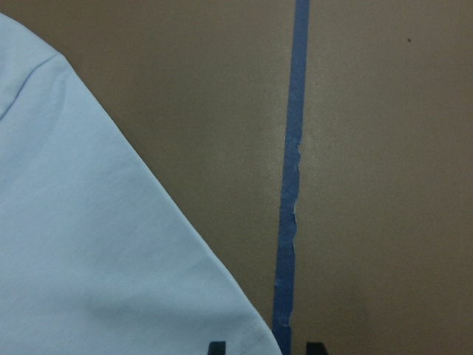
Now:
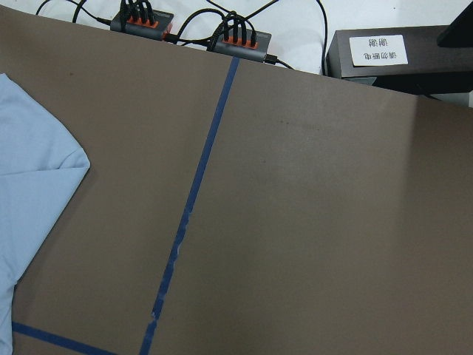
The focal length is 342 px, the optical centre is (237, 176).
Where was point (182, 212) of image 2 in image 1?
[283, 141]
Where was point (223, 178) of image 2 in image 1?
[344, 74]
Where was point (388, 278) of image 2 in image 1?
out of view
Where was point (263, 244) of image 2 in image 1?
[460, 177]
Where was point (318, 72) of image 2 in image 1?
out of view
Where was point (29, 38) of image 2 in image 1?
out of view
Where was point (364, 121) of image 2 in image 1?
out of view
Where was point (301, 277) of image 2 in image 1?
out of view
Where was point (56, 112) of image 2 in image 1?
[8, 7]
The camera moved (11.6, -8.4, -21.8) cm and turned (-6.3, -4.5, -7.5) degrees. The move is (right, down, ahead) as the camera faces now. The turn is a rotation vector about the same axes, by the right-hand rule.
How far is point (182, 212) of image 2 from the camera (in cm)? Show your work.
Same point in image 1: (283, 141)
Lens distortion: small
Corrected for the turn = (283, 141) rotated by (6.3, 4.5, 7.5) degrees = (318, 110)
Shift in x = 318 − 182 = 136 px
Pixels from centre = 318 − 237 = 81 px
Depth = (focal length × move right − pixels from centre × move ahead) / shift = (342 × 11.6 − 81 × (-21.8)) / 136 = (3967.2 − (-1765.8)) / 136 = 5733 / 136 = 42.2 cm
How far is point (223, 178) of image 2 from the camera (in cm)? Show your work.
Same point in image 1: (344, 74)
Lens distortion: small
Corrected for the turn = (344, 74) rotated by (6.3, 4.5, 7.5) degrees = (395, 46)
Shift in x = 395 − 223 = 172 px
Pixels from centre = 395 − 237 = 158 px
Depth = (focal length × move right − pixels from centre × move ahead) / shift = (342 × 11.6 − 158 × (-21.8)) / 172 = (3967.2 − (-3444.4)) / 172 = 7411.6 / 172 = 43.1 cm
